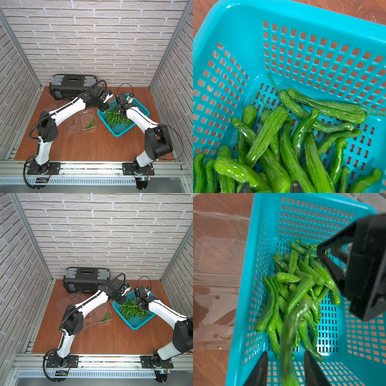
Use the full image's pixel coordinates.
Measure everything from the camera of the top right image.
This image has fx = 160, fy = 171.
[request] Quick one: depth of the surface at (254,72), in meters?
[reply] 0.231 m.
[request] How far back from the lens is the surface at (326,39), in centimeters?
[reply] 16.0 cm.
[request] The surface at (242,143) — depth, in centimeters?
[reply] It's about 19.8 cm away.
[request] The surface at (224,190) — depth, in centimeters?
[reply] Its depth is about 16.3 cm.
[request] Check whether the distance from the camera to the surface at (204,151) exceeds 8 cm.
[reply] Yep
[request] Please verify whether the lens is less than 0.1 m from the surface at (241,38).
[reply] Nope
